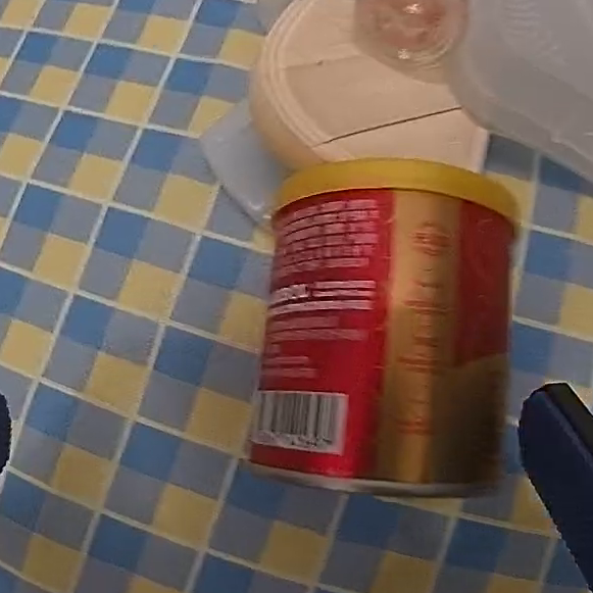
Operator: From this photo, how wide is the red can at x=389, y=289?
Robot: The width across the red can at x=389, y=289 works out to 4.8 centimetres.
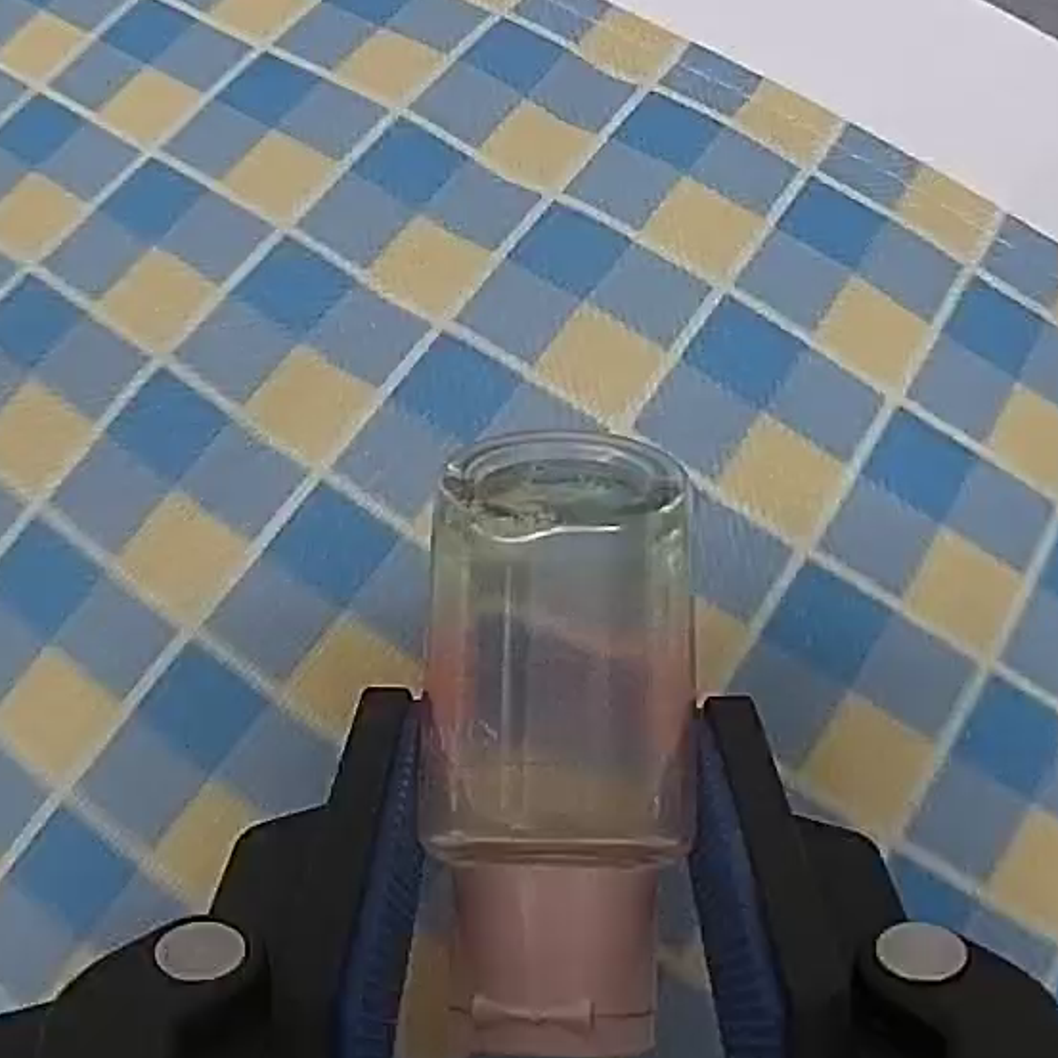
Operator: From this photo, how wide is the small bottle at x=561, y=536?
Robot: The width across the small bottle at x=561, y=536 works out to 2.5 centimetres.
